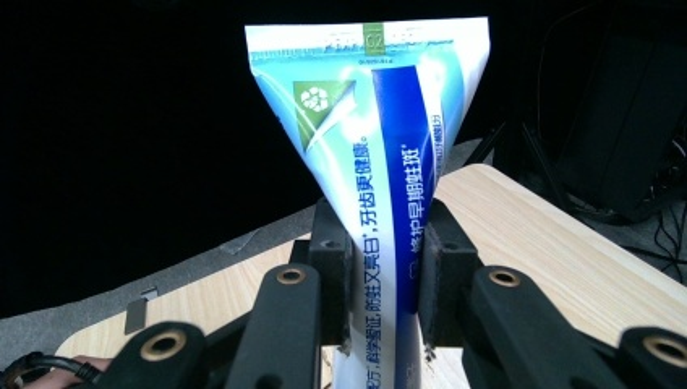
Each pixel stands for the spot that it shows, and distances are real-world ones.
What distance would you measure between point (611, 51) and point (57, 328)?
195.1cm

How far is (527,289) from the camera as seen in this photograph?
6.5cm

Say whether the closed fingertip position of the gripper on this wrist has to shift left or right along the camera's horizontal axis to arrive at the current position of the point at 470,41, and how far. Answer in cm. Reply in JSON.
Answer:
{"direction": "right", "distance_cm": 2.2}

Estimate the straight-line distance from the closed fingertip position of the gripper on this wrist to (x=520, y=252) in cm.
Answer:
34.6

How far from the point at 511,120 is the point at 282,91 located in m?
1.390

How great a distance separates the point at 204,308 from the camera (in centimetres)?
39.6

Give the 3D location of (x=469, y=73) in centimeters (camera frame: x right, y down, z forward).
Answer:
(3.0, -2.9, 8.4)

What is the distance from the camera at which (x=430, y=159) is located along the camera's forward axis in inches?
3.23

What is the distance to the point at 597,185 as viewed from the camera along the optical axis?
3.948 feet

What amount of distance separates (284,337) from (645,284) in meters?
0.426

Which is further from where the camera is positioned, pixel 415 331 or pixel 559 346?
pixel 415 331

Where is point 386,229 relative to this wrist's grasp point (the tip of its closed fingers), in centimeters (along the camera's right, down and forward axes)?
(0.1, 0.2, -3.0)

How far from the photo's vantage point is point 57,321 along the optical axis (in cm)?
120.5

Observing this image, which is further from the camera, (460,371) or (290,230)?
(290,230)

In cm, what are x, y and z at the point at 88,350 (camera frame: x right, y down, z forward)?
(-27.2, 16.8, 37.4)

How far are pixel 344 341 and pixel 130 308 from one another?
0.420m

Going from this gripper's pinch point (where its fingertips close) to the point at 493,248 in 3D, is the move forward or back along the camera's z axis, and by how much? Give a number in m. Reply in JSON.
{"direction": "forward", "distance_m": 0.292}

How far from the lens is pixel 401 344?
0.087m

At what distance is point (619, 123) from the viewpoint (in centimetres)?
106.6

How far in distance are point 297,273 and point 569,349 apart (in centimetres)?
4.7

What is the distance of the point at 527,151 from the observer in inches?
53.17

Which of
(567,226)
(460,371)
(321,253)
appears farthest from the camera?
(567,226)

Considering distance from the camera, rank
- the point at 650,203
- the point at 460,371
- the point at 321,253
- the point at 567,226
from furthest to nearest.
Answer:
the point at 650,203, the point at 567,226, the point at 460,371, the point at 321,253

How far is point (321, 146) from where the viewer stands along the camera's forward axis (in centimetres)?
8.2

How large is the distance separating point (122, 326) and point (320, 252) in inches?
16.58

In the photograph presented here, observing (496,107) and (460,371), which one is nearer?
(460,371)

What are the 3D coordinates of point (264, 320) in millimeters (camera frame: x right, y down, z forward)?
(-13, 21, 57)
